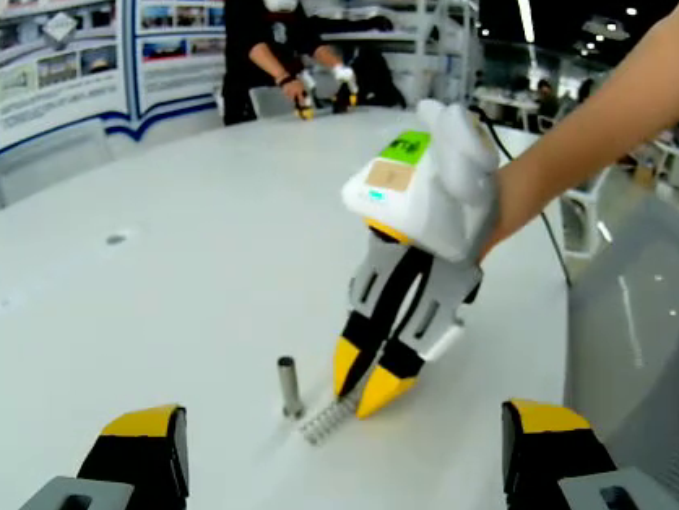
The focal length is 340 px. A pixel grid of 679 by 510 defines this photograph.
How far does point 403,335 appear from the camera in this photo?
0.21 metres

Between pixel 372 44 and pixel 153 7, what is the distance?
1.71 metres

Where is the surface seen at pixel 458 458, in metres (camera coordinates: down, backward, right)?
(0.143, -0.201, 0.083)

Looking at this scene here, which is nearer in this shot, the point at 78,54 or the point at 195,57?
the point at 78,54

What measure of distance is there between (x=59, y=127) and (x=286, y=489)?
2.23m

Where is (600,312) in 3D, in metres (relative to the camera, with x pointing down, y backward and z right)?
(0.065, -0.296, 0.286)

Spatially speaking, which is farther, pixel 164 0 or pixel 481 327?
pixel 164 0

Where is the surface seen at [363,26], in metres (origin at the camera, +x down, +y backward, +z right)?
(-1.664, -2.120, 0.173)

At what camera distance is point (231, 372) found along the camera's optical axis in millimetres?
267

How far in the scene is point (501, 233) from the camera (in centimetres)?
20.8

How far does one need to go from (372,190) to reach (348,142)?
0.89 metres

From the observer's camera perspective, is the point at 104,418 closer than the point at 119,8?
Yes

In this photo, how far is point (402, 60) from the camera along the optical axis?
2.36 m

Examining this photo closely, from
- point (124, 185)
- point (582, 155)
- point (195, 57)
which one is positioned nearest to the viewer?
point (582, 155)

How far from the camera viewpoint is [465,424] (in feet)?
0.74

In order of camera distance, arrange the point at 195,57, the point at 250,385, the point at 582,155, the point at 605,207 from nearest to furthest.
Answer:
the point at 582,155 < the point at 250,385 < the point at 195,57 < the point at 605,207

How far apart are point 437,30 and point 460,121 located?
9.451 ft

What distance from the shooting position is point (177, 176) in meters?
0.72

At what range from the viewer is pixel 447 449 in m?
0.21

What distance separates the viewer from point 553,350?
0.28 meters

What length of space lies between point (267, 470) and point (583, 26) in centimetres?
638.4

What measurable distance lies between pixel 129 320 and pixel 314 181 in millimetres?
455

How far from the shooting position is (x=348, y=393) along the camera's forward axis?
0.24m
